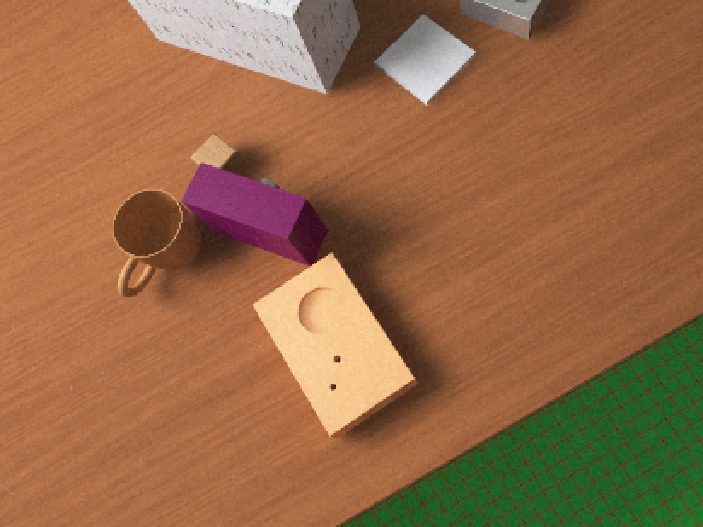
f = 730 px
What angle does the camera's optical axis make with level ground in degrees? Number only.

69

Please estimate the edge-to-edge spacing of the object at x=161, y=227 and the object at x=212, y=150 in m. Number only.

0.045

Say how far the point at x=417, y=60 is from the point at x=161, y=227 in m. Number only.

0.342

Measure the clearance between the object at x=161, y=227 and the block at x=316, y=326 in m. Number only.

0.098

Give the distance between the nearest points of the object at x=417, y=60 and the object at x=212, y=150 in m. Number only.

0.186

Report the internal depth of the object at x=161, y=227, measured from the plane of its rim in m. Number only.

0.058

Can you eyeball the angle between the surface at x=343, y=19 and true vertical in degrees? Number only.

0

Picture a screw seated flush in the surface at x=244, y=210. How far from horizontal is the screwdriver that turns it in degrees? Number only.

90

